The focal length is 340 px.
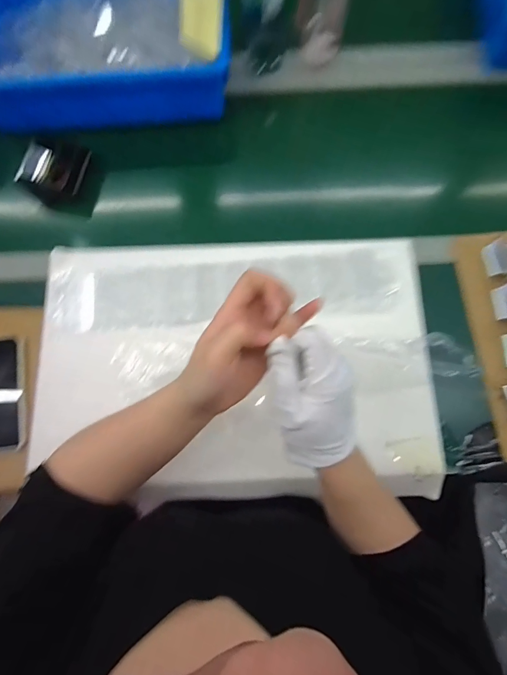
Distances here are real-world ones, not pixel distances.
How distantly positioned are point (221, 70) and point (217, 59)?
16 millimetres

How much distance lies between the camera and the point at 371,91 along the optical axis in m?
0.68

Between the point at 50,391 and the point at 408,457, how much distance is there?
495mm

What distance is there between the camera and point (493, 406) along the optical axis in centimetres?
46.9

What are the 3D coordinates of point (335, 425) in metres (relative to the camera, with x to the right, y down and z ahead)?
(0.070, 0.075, 0.287)

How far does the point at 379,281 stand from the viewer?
48.9 centimetres

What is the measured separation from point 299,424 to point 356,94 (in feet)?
2.39

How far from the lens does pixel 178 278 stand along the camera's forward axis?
1.606 ft

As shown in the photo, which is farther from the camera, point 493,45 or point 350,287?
point 493,45

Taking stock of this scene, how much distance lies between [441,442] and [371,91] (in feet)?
2.21

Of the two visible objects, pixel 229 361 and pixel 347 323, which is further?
pixel 347 323

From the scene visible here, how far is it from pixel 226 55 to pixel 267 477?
24.31 inches

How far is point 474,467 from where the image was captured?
17.91 inches

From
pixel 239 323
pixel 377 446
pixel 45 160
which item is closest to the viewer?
pixel 239 323

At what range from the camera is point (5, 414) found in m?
0.46

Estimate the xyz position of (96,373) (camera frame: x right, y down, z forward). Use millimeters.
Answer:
(-219, 50, 471)

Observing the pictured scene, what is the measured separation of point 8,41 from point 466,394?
0.94 m

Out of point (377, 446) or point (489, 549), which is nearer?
point (377, 446)

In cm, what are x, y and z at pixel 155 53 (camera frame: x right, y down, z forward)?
(-16.4, -47.3, 57.0)

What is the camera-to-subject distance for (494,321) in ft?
1.59

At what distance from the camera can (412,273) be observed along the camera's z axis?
0.50 m

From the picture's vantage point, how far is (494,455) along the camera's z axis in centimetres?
45.5

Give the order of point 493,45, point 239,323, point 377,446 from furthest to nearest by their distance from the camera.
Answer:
point 493,45 → point 377,446 → point 239,323
